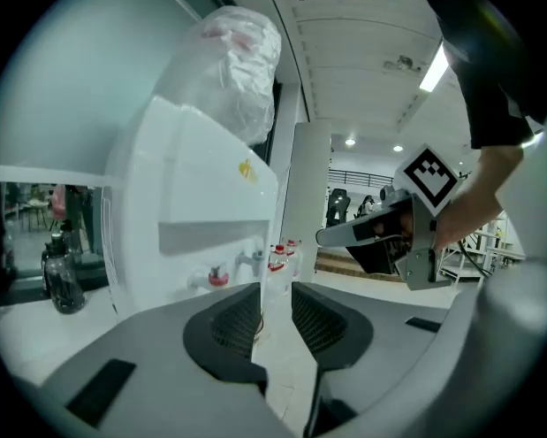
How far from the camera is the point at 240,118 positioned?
20.3 cm

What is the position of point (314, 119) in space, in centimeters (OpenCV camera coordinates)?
(93.3, -229.5, 260.5)

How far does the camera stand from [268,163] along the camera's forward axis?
1555mm

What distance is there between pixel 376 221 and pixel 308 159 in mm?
1473

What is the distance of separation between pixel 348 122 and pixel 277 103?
200.2 cm

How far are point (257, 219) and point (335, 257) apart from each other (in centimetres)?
245.3

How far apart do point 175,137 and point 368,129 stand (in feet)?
12.35

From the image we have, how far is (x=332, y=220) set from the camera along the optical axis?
10.175 ft

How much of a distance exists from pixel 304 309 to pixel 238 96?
293 mm

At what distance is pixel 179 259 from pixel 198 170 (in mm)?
105

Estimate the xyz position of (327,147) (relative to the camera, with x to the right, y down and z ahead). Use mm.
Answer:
(605, -809, 1340)

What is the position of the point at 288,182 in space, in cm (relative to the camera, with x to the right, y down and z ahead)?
(17.1, -41.6, 149.4)

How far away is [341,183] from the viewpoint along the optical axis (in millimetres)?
5377

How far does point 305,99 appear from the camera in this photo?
1881 millimetres

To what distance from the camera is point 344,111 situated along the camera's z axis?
2.18m

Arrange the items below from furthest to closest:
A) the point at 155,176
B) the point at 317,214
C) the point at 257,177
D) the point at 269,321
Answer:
1. the point at 317,214
2. the point at 269,321
3. the point at 257,177
4. the point at 155,176

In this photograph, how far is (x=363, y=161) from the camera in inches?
189.01

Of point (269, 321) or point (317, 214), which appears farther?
point (317, 214)

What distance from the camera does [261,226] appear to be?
326 mm

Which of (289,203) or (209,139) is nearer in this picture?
(209,139)

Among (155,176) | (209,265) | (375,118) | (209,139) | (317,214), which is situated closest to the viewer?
(155,176)

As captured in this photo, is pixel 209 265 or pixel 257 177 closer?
pixel 209 265

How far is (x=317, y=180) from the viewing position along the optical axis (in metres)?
1.38
